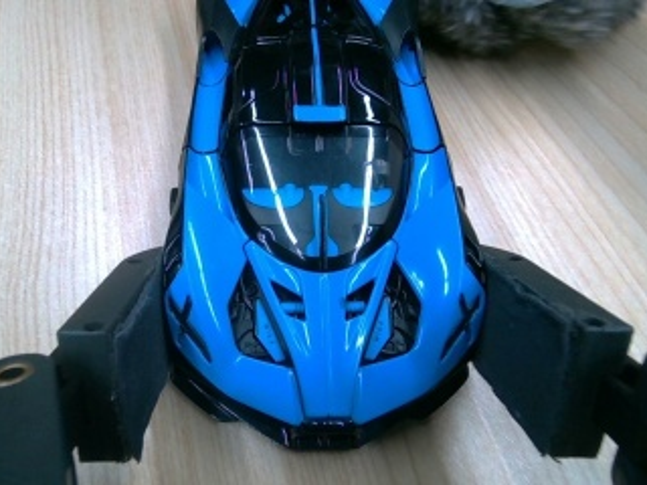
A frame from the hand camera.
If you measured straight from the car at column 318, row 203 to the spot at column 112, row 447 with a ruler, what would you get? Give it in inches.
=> roughly 2.1 in
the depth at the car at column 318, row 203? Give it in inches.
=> Roughly 3.2 in from the viewpoint.
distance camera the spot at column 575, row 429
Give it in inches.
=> The depth is 2.7 in.
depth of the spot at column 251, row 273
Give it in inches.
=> 3.0 in from the camera.
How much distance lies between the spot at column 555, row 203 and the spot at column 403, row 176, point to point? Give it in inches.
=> 2.8 in or so.
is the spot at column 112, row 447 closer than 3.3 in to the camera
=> yes
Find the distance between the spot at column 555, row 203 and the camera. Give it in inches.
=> The depth is 5.4 in.
